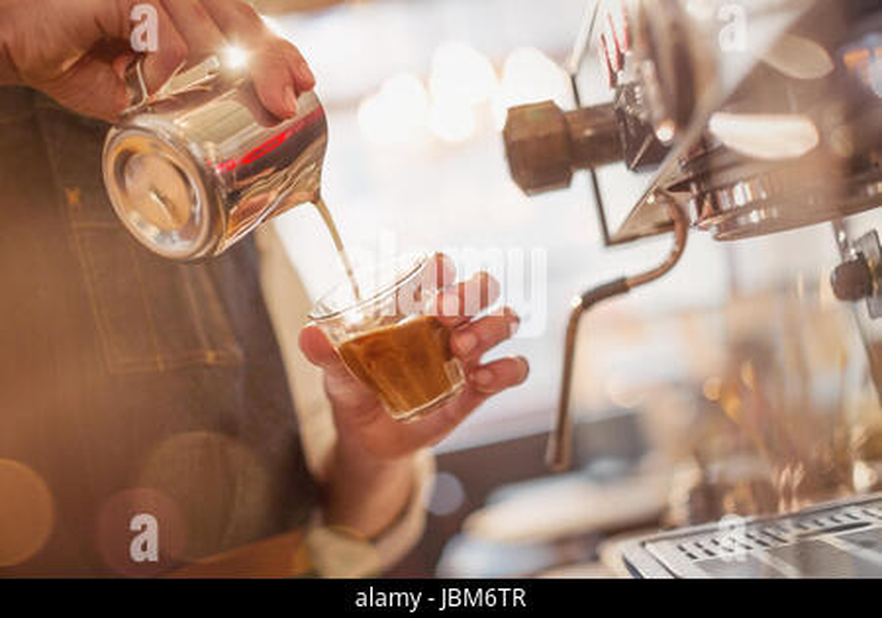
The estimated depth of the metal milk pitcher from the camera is forty-six centimetres.
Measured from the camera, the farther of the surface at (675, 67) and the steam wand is the steam wand.
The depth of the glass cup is fifty-two centimetres.
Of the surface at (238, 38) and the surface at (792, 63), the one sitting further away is the surface at (238, 38).
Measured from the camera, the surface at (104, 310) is sixty-eight centimetres away.
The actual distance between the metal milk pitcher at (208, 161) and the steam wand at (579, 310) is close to twenty centimetres.
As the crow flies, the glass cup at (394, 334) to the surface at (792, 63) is twenty-two centimetres.
